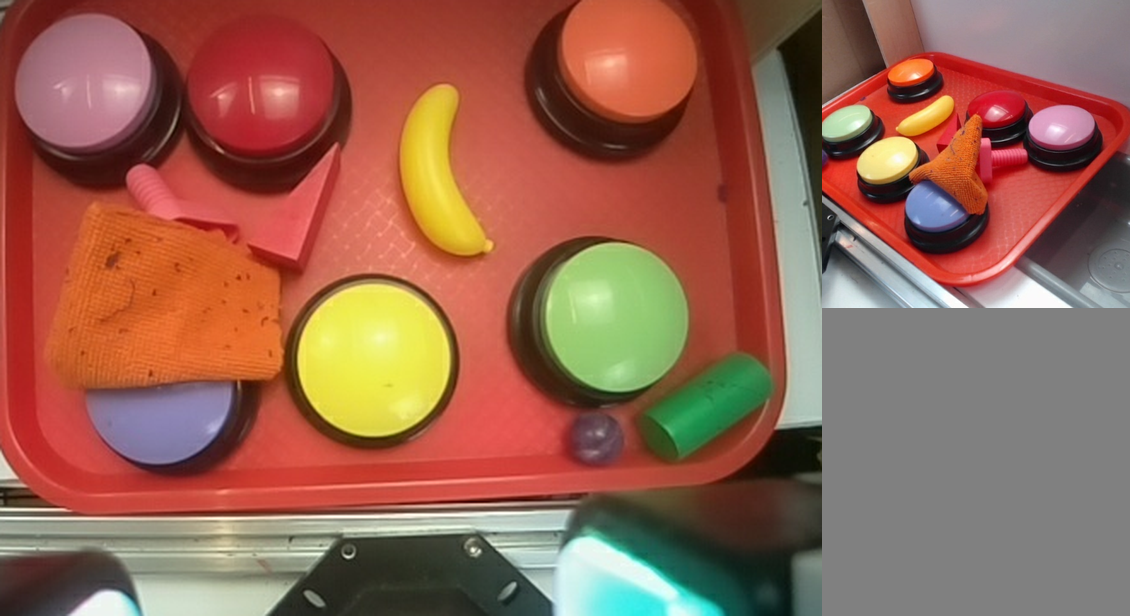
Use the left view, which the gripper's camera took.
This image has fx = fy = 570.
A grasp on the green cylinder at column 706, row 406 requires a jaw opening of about 30 mm.
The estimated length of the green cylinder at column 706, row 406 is 73 mm.
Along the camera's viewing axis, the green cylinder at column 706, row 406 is 272 mm out.
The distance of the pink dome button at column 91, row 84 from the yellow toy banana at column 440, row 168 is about 177 mm.
